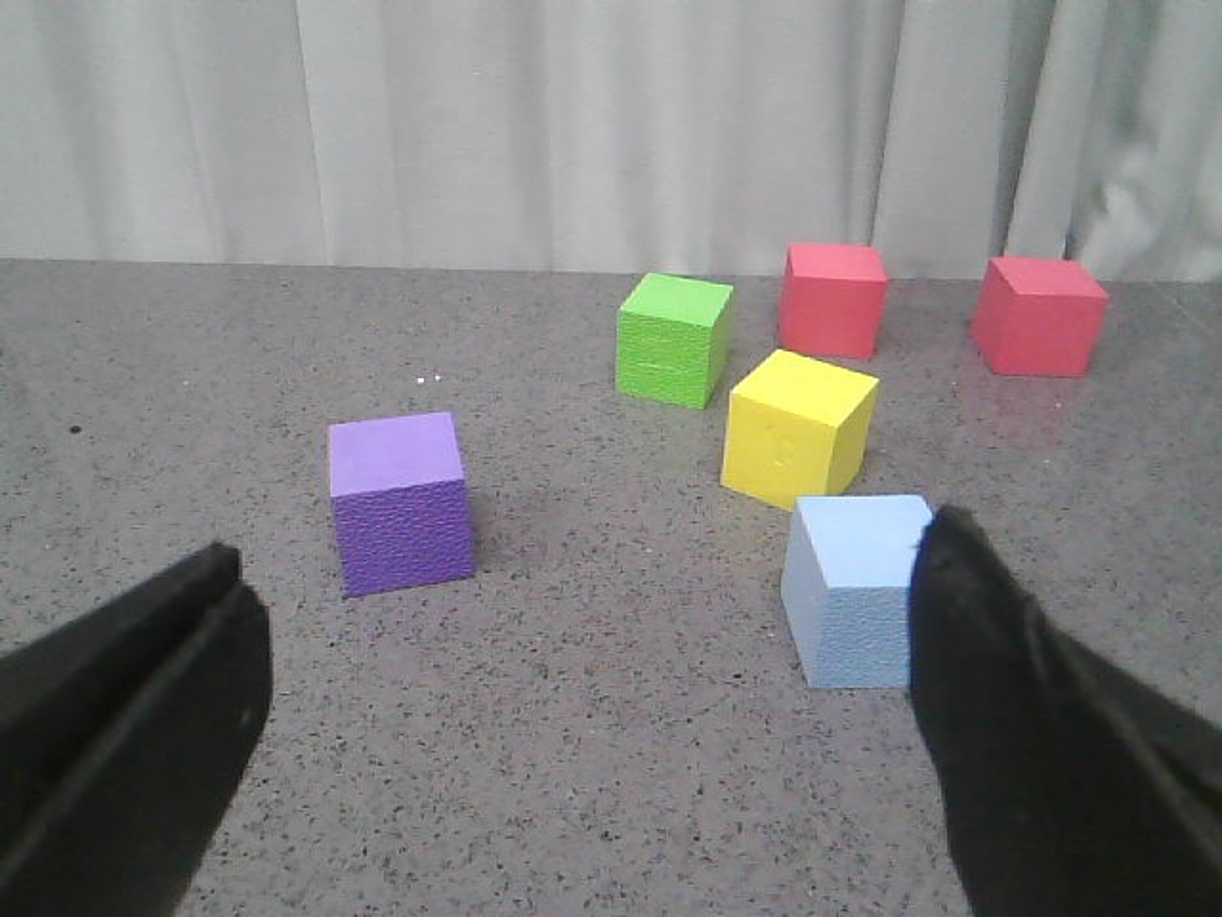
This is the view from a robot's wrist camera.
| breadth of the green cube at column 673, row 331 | 7 centimeters |
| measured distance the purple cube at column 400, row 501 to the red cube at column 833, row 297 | 34 centimeters |
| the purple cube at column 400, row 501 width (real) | 6 centimeters |
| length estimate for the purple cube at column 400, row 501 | 8 centimeters |
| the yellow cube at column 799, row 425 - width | 8 centimeters |
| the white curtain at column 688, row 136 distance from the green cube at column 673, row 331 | 21 centimeters |
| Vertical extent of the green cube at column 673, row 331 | 6 centimeters |
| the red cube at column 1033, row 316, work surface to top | 6 centimeters |
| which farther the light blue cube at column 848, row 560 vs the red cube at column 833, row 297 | the red cube |
